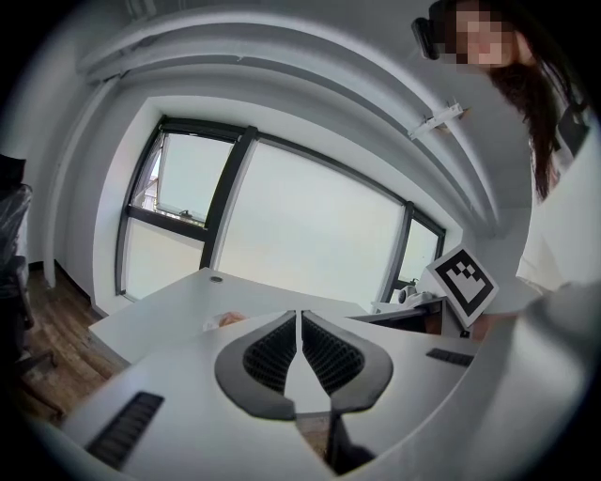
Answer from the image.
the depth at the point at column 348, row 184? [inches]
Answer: 47 inches
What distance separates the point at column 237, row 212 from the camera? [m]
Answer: 1.00 meters
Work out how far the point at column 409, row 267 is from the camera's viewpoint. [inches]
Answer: 55 inches
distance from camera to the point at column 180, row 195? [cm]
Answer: 101 centimeters
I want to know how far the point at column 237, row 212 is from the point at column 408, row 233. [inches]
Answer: 65 inches
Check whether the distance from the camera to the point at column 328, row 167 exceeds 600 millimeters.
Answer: yes
